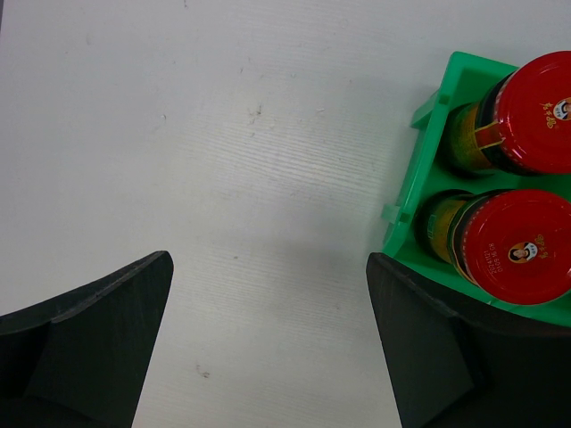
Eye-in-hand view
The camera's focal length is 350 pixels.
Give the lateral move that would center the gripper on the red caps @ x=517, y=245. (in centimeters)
My estimate is 13.6 centimeters right.
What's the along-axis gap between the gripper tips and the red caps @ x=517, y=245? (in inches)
Something like 1.2 inches.
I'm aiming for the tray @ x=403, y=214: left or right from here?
Should be right.
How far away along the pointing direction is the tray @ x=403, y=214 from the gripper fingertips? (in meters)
About 0.084 meters along the axis.
